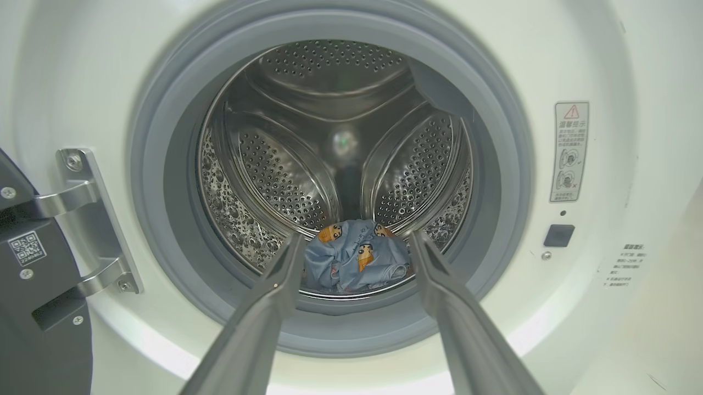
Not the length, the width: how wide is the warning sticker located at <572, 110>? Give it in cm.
2.2 centimeters
